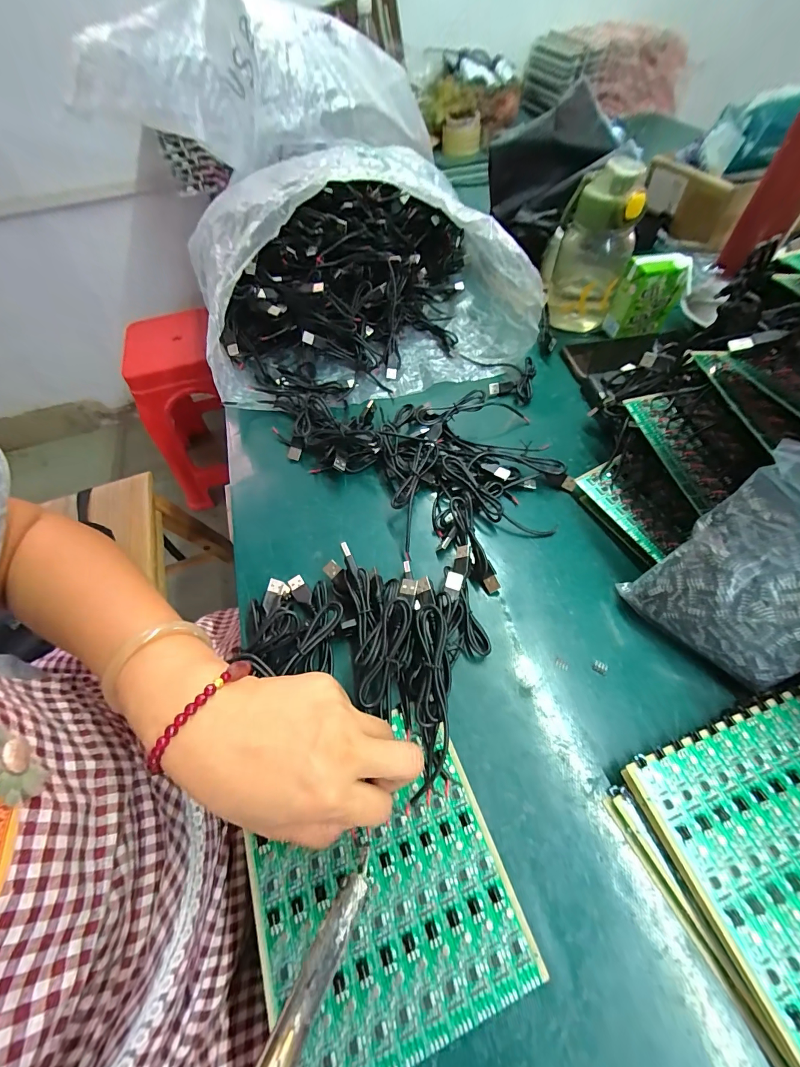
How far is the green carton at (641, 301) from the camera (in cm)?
50.4
